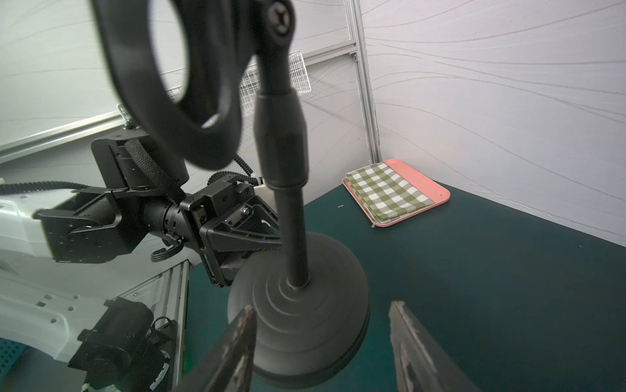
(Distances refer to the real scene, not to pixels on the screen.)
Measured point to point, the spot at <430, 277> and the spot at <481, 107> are 357 millimeters apart.
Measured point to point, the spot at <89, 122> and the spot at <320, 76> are 591 millimeters apart.
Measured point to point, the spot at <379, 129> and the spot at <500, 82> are 390 millimeters apart.
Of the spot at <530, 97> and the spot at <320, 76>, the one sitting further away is the spot at <320, 76>.
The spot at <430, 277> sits 417 millimeters from the camera.
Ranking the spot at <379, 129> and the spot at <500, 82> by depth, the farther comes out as the spot at <379, 129>.
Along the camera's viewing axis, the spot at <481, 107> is 475 millimeters out.
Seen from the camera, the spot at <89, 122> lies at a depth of 487 millimeters.
